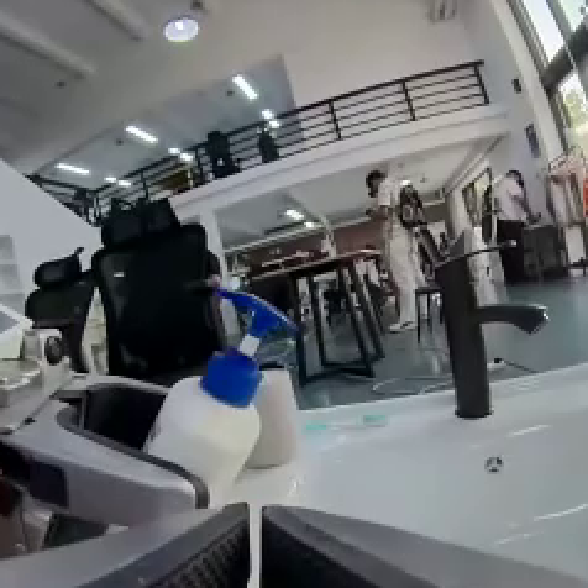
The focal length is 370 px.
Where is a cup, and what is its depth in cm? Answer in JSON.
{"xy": [273, 406], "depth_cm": 39.2}
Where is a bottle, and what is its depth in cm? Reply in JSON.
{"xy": [213, 401], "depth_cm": 18.6}
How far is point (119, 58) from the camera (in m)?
6.520
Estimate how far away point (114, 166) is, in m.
7.769
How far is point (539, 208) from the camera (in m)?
4.701
